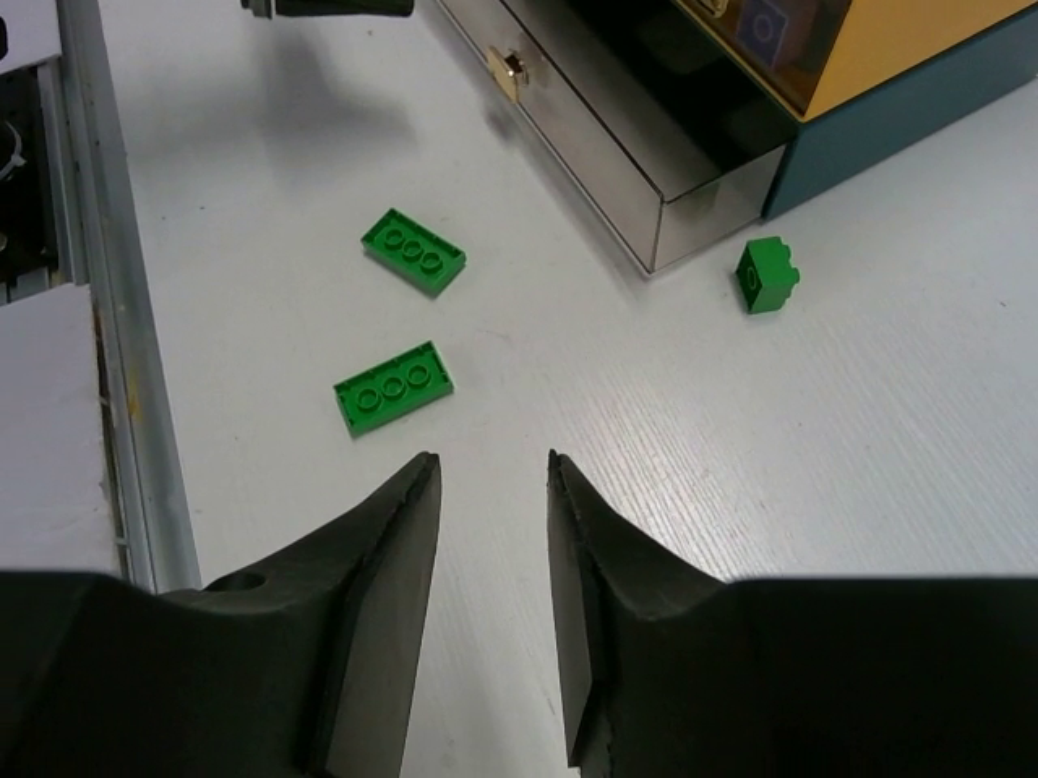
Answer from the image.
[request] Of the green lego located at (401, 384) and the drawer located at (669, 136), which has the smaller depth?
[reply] The green lego.
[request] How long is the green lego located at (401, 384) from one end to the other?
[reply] 6.5 cm.
